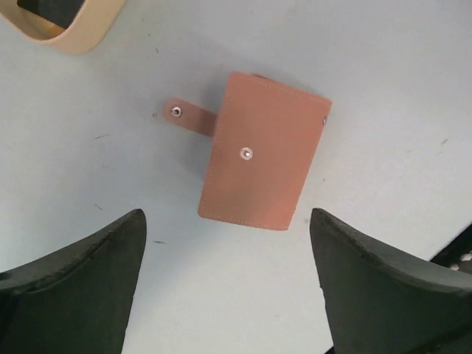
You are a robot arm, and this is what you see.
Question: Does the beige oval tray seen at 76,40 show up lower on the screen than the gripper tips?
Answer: No.

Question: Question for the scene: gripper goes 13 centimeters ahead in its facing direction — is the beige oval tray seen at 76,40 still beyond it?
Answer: Yes.

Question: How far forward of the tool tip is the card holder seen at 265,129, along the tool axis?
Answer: ~8.4 centimeters.

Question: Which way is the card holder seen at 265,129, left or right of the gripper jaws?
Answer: Right.

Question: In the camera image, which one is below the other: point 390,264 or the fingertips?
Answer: Point 390,264.

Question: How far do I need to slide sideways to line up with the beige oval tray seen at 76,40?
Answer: Left by 12.8 centimeters.

